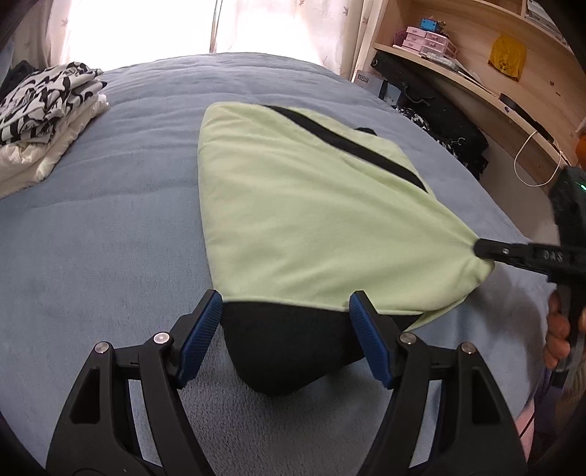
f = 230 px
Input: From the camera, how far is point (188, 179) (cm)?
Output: Depth: 23.5 cm.
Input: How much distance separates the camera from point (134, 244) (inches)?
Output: It's 6.5 in away.
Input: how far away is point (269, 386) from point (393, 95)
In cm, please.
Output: It comes to 147.7 cm.
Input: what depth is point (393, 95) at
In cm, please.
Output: Somewhere near 107.3 cm.
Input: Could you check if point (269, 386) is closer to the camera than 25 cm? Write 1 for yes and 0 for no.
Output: 1
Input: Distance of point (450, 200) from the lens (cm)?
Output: Roughly 33.5 cm from the viewpoint.
